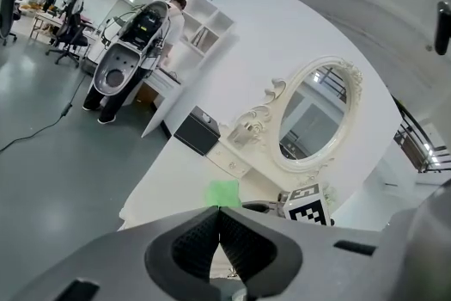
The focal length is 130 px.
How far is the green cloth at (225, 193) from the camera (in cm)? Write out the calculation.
True span ≈ 7.0 cm
Endpoints: (206, 193), (238, 193)
Span in pixels = 238 - 206 = 32 px
Distance from the camera = focal length · true span / span in pixels = 130 · 7.0 / 32 = 28.4 cm
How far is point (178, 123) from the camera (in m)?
1.80
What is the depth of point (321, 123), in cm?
266.3
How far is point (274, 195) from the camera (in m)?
0.67
